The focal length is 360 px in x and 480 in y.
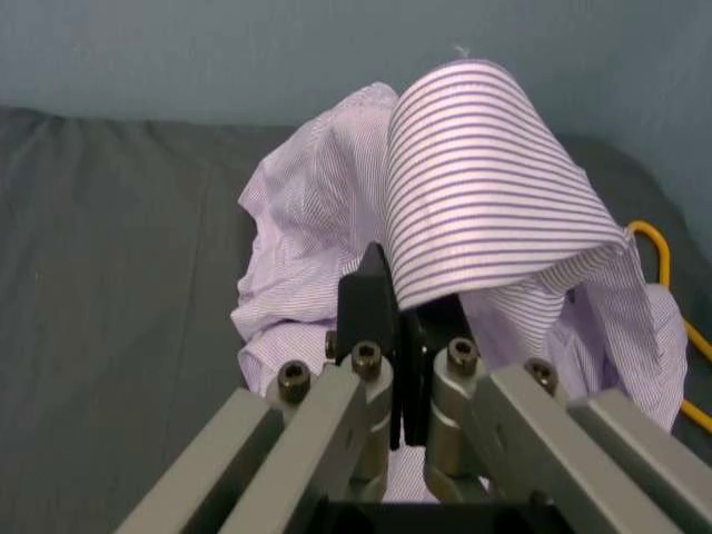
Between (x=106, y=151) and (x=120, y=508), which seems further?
(x=106, y=151)

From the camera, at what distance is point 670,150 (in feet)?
1.911

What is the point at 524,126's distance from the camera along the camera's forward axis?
0.117 meters

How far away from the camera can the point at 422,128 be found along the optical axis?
0.383ft

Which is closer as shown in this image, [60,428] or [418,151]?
[418,151]

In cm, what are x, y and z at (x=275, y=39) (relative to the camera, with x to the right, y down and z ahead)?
(-10.5, -23.3, 48.5)

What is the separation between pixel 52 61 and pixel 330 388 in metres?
0.589

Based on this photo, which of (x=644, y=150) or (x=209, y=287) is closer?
(x=209, y=287)

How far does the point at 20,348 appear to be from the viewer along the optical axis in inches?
13.17

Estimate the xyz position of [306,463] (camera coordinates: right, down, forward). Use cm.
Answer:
(-0.8, 2.6, 6.3)

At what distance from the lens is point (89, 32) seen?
45.0 cm

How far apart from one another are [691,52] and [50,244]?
886mm

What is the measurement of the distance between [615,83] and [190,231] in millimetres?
688

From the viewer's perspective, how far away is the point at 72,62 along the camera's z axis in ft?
1.539

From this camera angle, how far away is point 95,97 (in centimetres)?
50.4

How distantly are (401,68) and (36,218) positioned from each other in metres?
0.486

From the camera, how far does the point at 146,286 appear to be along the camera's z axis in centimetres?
39.0
